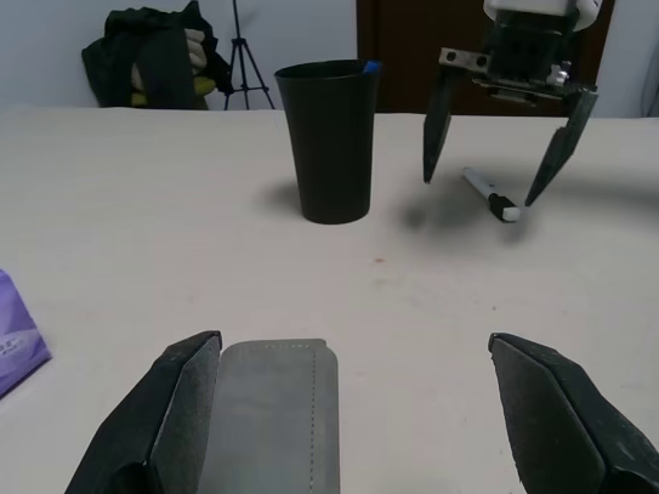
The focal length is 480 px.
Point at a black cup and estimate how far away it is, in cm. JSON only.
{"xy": [329, 97], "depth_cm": 32.8}
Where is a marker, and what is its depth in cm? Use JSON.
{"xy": [505, 209], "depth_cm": 36.7}
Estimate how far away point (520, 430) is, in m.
0.101
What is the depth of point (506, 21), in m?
0.292
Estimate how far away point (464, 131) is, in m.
0.580
